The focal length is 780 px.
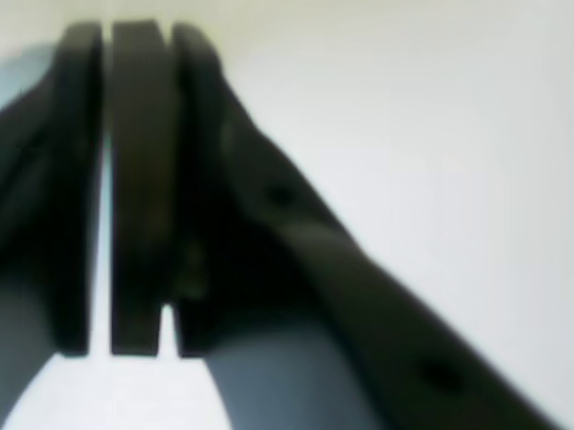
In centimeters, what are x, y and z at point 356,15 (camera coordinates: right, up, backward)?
(1.0, 3.1, -12.1)

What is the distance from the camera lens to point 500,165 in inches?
5.23

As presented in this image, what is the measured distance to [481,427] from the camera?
6.4 cm

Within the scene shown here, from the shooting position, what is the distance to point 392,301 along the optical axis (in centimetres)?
7.4

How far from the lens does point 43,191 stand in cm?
8.4

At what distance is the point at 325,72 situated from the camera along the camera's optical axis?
122 mm

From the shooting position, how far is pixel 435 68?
0.413 feet

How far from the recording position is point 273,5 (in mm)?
117

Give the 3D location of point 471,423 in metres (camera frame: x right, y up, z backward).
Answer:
(0.013, -0.015, -0.064)

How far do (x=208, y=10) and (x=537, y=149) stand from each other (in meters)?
0.057

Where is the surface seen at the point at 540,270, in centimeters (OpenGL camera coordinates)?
(4.0, -0.8, -14.0)

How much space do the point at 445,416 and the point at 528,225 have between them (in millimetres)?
78

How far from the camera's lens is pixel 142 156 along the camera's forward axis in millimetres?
91

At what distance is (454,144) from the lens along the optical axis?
13.0cm
